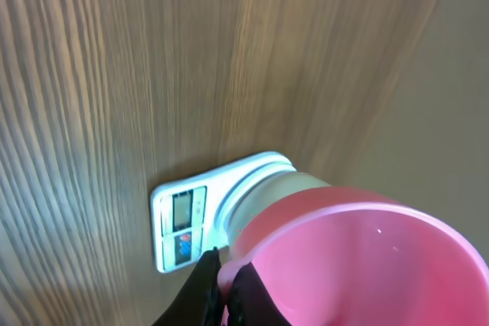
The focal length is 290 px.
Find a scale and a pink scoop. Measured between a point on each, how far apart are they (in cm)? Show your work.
Scale: at (195, 202), depth ~ 33.8 cm
Pink scoop: at (362, 263), depth ~ 10.6 cm
Difference in the image plane ~ 8.7 cm
Depth difference = 33.8 - 10.6 = 23.2 cm
Straight-line distance = sqrt(difference in the image plane**2 + depth difference**2) = sqrt(8.7**2 + 23.2**2) = 24.8 cm
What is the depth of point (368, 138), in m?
0.577
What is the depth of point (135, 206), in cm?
31.7
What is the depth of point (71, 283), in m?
0.328
